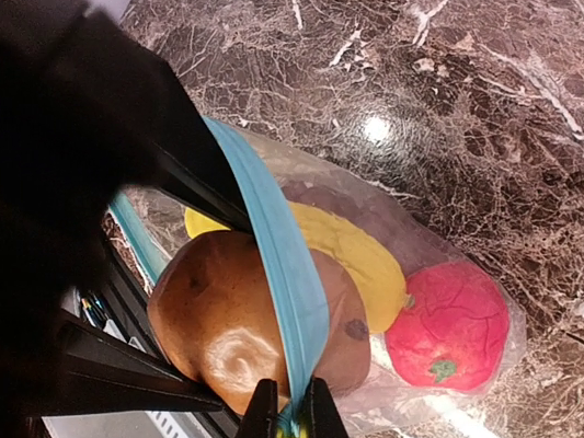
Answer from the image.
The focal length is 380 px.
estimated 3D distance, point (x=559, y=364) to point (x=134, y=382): 23.9 cm
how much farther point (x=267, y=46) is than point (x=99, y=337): 21.4 cm
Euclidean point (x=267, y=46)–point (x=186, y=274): 27.7 cm
